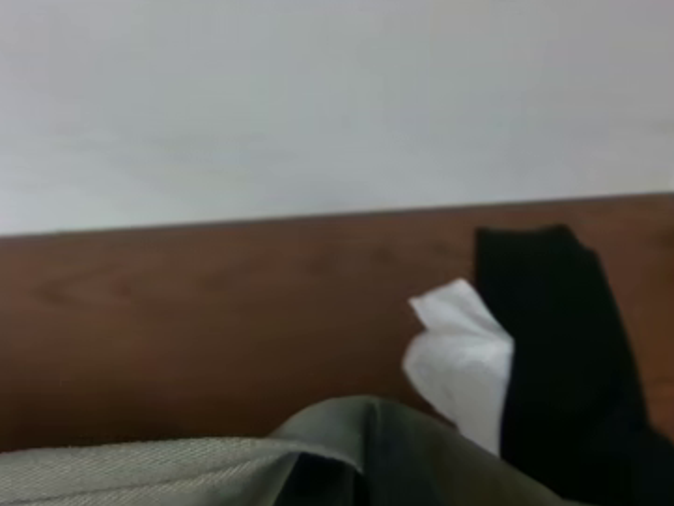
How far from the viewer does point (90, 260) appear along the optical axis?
0.809 m

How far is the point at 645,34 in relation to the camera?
0.683 m

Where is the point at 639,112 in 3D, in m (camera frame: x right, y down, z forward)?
(0.395, -0.183, 0.764)

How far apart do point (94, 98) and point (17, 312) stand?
27.8cm

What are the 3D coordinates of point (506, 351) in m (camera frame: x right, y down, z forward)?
(0.186, 0.108, 0.659)

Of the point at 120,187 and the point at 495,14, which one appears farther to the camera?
the point at 120,187

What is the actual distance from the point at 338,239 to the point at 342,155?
0.115 m

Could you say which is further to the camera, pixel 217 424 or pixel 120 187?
pixel 120 187

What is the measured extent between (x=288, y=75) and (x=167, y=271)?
0.971ft

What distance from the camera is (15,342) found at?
0.721 meters

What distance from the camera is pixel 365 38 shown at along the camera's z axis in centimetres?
66.6

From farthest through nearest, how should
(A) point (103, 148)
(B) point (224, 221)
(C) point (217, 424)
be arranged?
(B) point (224, 221) > (A) point (103, 148) > (C) point (217, 424)

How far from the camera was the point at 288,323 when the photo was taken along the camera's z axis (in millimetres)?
730

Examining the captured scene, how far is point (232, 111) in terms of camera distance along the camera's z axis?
723 millimetres

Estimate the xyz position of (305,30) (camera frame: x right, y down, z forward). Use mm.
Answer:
(-34, -243, 655)

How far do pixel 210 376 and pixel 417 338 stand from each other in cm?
23.6

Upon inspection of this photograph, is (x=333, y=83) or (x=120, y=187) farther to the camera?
(x=120, y=187)

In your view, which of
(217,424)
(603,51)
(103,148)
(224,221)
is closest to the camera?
(217,424)

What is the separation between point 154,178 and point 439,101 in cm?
37.7

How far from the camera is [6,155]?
750mm

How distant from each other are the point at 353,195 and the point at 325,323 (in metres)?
0.199

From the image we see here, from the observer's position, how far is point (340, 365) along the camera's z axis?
0.689m

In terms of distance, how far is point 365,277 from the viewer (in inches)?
30.62
